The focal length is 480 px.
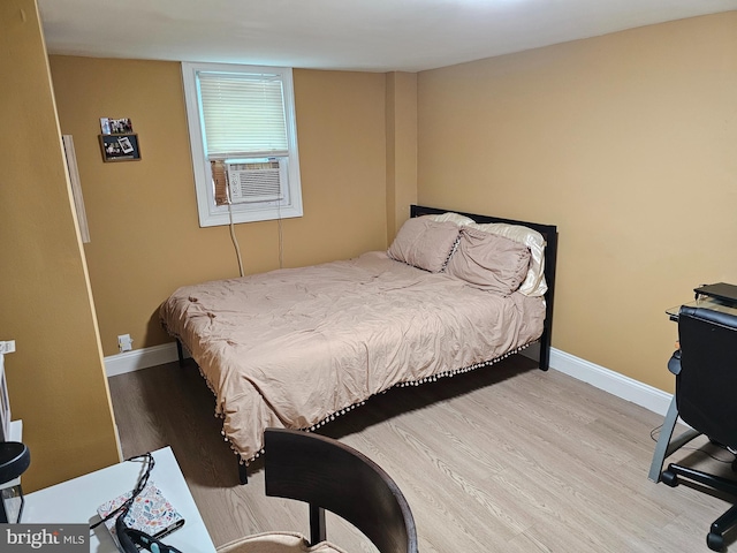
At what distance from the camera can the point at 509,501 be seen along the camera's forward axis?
85.5 inches

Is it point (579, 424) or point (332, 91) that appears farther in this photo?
point (332, 91)

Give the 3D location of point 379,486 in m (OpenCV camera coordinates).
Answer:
(0.02, 0.47, 1.07)

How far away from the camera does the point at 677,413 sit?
2.13 m

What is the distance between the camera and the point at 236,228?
3.77m

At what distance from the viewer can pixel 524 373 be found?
3344 millimetres

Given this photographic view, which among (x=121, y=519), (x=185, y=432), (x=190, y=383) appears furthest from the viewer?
(x=190, y=383)

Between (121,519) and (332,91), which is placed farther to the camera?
(332,91)

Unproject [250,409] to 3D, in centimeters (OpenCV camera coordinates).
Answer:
(-55, 61, 223)

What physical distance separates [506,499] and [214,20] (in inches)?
100

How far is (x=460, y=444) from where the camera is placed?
259 cm

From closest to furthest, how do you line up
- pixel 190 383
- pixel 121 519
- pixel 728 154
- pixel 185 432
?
1. pixel 121 519
2. pixel 728 154
3. pixel 185 432
4. pixel 190 383

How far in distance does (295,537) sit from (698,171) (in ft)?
8.28

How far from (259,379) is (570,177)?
7.42ft

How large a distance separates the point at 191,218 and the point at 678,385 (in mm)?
3164

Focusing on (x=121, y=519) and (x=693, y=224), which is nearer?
(x=121, y=519)

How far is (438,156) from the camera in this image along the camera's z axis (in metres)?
4.09

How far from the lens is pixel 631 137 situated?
272 cm

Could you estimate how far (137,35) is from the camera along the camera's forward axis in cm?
248

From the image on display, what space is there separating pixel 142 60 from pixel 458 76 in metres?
2.27

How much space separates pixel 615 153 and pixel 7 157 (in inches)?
114

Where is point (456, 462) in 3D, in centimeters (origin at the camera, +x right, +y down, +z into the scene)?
(45, 94, 244)

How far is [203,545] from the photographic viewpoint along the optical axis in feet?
3.65
